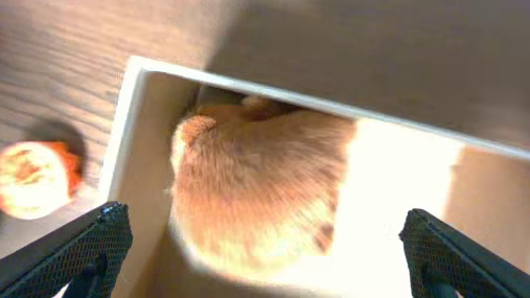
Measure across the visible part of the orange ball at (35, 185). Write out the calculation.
Physical span ≈ 5.2 cm
Endpoints: (35, 141), (35, 219)
Span in pixels = 219 - 141 = 78 px
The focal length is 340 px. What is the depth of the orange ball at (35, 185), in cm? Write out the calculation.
Distance from the camera = focal length * physical span / span in pixels = 340 * 5.2 / 78 = 22.7 cm
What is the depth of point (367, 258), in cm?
22.8
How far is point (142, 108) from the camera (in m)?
0.15
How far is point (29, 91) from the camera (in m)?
0.25
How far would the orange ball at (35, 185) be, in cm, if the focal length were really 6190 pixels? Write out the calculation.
Distance from the camera = focal length * physical span / span in pixels = 6190 * 5.2 / 78 = 412.7 cm
